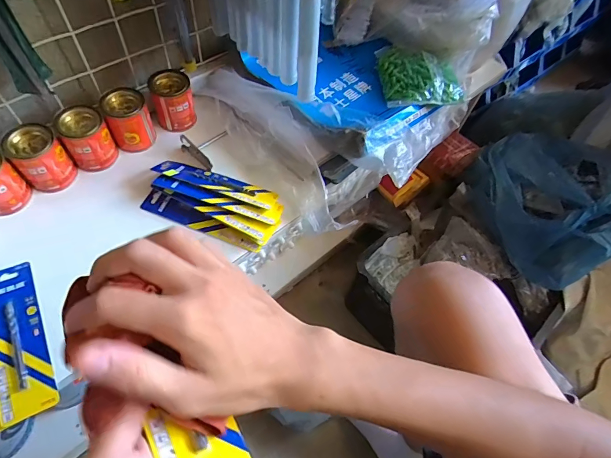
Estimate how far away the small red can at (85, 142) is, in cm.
47.1
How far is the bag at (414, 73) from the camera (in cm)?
55.7
